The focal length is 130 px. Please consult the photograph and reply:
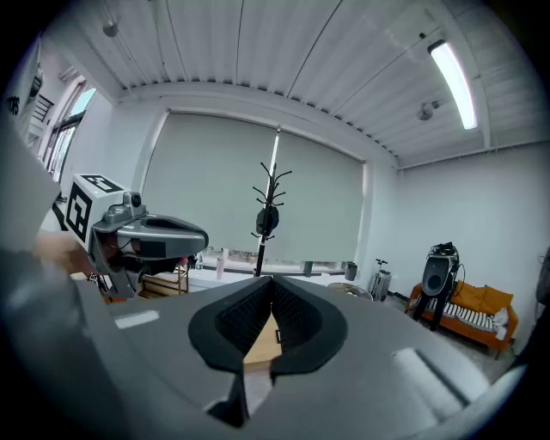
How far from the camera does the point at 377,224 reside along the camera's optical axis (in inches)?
77.91

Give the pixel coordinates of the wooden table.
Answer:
(257, 348)

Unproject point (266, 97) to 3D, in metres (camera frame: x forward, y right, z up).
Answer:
(1.399, -0.099, 1.611)

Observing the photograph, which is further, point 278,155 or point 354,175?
point 354,175

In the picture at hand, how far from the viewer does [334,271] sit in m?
2.138

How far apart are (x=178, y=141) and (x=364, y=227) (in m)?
3.243

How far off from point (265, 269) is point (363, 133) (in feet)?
9.199

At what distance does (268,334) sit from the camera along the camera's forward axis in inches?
27.46

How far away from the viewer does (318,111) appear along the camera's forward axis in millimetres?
1565

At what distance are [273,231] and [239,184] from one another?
2.530 feet

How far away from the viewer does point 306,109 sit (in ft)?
4.996

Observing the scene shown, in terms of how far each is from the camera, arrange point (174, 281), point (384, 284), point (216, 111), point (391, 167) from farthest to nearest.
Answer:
point (391, 167)
point (384, 284)
point (216, 111)
point (174, 281)

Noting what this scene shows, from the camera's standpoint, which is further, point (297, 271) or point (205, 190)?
point (297, 271)

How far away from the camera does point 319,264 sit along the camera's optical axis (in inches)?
85.58

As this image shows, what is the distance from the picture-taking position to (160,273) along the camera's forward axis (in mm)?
1062

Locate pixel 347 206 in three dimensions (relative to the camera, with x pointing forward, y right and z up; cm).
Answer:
(203.7, 124.7, 16.5)

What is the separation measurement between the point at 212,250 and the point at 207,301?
1.955 m

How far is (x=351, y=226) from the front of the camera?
6.767ft
